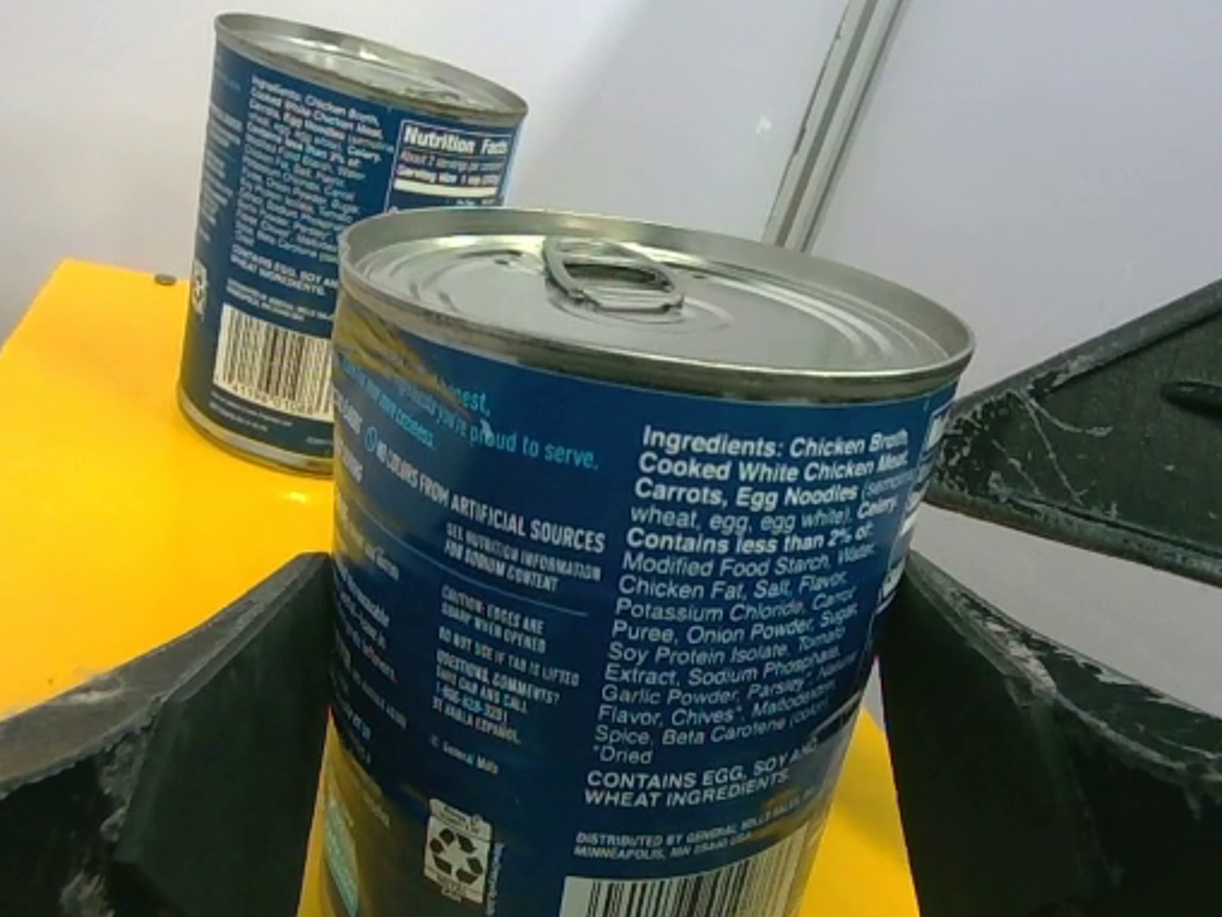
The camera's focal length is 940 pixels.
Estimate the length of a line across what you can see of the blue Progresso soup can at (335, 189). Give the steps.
True span ≈ 13.1 cm
Endpoints: (259, 459), (377, 44)
Span in the image = √((377 − 259)² + (459 − 44)²) = 431 px
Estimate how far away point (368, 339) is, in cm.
9.4
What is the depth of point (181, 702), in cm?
9.0
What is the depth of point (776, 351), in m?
0.100
